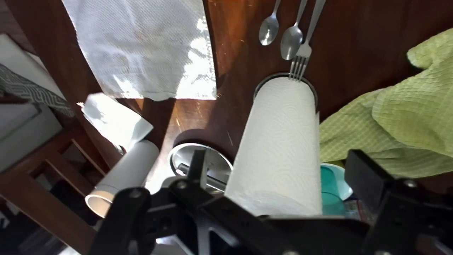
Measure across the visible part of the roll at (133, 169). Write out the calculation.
True span: about 20.9 cm
Opposite edges: (94, 212), (155, 146)
Span in the image = sqrt((155 - 94)^2 + (212 - 146)^2) = 90 px
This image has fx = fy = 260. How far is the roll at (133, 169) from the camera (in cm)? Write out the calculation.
Depth = focal length * true span / span in the image = 260 * 20.9 / 90 = 60.4 cm
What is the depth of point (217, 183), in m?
0.598
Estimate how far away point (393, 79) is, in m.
0.445
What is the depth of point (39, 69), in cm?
163.7
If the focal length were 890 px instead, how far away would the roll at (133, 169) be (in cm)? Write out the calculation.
Depth = focal length * true span / span in the image = 890 * 20.9 / 90 = 206.7 cm
